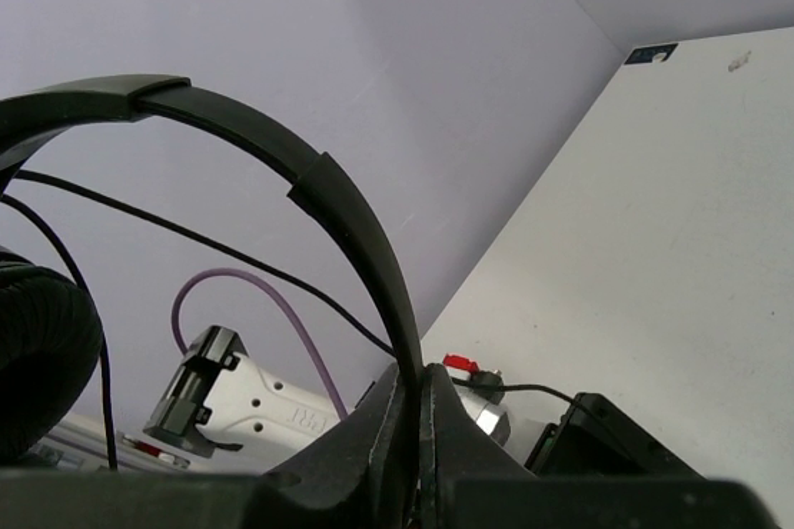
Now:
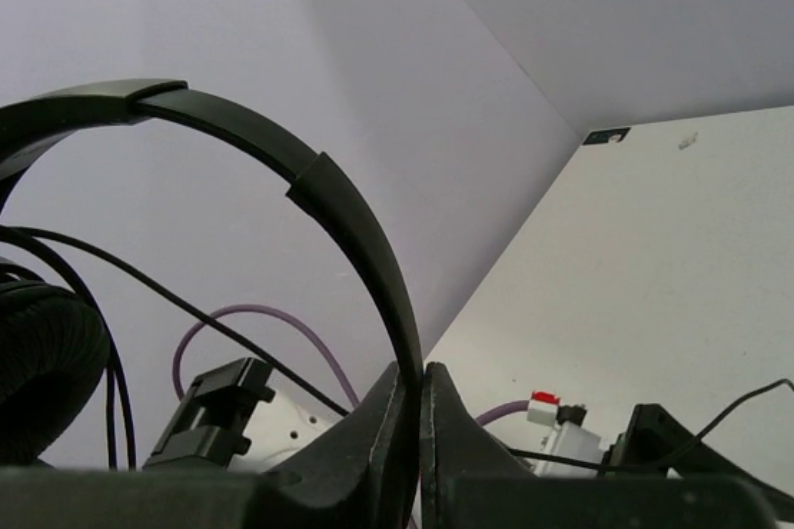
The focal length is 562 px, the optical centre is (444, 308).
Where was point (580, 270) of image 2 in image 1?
[609, 210]
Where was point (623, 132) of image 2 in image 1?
[669, 49]
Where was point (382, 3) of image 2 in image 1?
out of view
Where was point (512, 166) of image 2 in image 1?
[546, 91]
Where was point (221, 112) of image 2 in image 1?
on the gripper
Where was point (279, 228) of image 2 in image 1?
hidden
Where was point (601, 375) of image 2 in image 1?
[620, 327]
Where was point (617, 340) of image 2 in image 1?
[640, 291]
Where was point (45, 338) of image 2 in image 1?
moved
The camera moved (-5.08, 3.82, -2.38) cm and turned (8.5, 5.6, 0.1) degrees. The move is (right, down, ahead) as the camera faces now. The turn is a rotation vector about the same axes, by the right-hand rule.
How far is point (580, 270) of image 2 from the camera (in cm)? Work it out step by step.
Match in image 1: (609, 210)
Lens distortion: small
Without the rotation = (609, 210) rotated by (-8.5, -5.6, -0.1) degrees = (549, 295)
Shift in x = 549 - 580 = -31 px
Pixels from centre = 549 - 444 = 105 px
Depth = (focal length * move right - pixels from centre * move ahead) / shift = (562 * (-5.08) - 105 * (-2.38)) / (-31) = (-2854.96 - (-249.9)) / (-31) = -2605.06 / (-31) = 84.0 cm
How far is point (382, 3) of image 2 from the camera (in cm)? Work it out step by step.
Match in image 1: out of view, so can't triangulate
Depth by eye: about 89.0 cm
